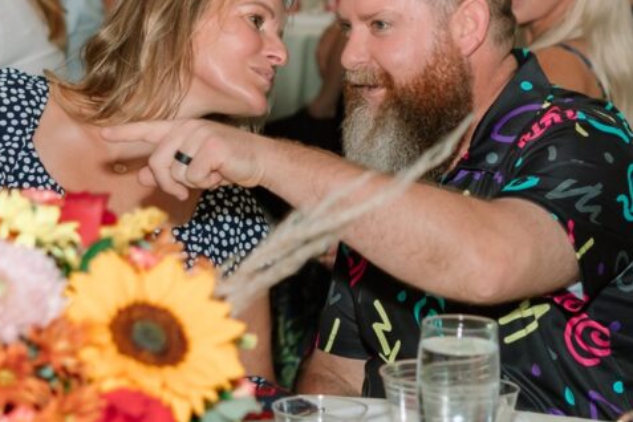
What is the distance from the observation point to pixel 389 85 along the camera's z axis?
2.40m

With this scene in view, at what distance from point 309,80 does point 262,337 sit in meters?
3.75

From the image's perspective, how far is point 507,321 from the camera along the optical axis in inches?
89.0

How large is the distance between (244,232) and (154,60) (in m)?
0.40

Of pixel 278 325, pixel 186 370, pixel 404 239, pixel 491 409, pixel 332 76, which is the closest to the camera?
pixel 186 370

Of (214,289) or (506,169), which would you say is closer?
(214,289)

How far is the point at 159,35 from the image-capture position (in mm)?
2578

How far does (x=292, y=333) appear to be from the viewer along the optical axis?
3.84 metres

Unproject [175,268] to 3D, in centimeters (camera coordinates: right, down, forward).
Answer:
(-11, 4, 133)

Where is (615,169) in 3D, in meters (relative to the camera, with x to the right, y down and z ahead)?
(0.39, -0.05, 2.19)

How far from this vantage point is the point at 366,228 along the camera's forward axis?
189 centimetres

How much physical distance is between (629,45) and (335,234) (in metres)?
2.52

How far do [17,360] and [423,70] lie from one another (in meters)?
1.23

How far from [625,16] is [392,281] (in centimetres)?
172

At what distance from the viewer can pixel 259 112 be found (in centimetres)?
256

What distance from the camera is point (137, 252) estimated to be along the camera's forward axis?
136 centimetres

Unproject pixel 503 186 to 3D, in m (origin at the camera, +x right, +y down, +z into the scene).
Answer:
(0.25, -0.03, 2.25)

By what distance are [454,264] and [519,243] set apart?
0.12m

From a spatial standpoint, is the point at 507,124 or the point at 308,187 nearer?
the point at 308,187

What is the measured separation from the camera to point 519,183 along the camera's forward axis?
215cm

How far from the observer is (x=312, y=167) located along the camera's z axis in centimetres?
187

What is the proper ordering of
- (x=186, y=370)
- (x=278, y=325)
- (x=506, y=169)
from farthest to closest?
1. (x=278, y=325)
2. (x=506, y=169)
3. (x=186, y=370)

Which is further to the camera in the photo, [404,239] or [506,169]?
[506,169]
